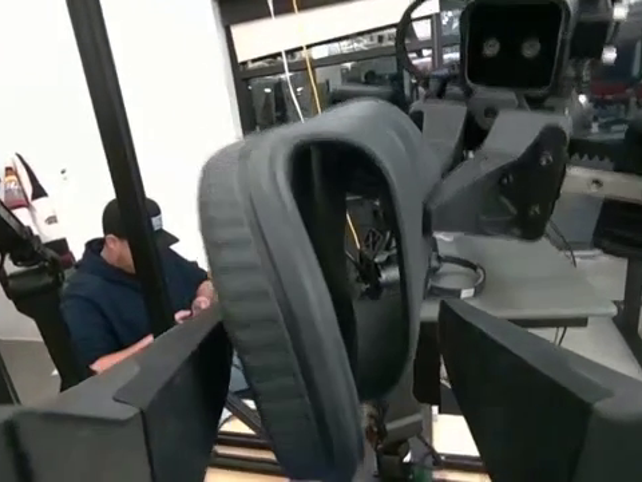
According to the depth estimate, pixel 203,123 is 3.348 m from the camera.
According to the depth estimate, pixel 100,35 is 0.576 m from the camera.
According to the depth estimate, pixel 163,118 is 3.092 m from the camera.
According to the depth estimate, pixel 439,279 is 1.026 m from the camera.
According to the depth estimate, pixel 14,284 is 0.623 m from the camera.
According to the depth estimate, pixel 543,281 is 1.021 m from the camera.
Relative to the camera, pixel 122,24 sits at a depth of 2.809 m.
